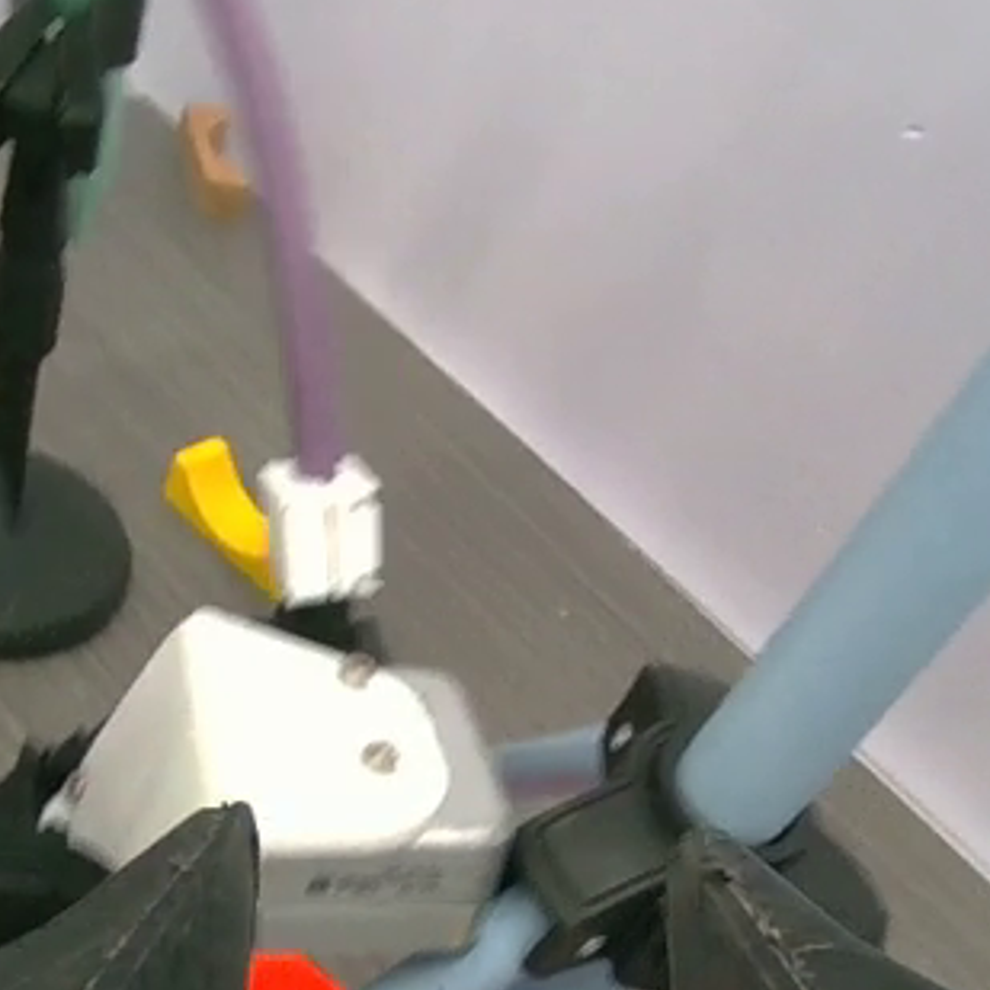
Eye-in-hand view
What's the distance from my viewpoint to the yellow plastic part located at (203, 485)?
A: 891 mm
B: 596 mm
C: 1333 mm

B

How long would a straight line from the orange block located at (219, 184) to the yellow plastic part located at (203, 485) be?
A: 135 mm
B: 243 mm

B

